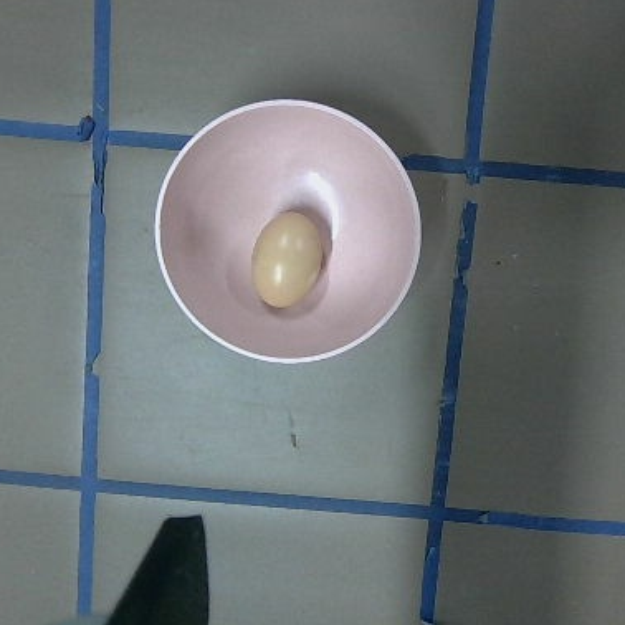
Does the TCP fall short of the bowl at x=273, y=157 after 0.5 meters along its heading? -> No
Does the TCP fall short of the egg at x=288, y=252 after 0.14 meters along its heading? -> Yes
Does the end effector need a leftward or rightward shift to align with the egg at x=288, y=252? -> Left
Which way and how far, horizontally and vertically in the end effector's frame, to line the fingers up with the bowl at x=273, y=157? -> Left 7.6 centimeters, up 8.6 centimeters
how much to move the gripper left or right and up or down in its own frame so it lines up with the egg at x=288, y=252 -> Left 6.5 centimeters, up 2.9 centimeters
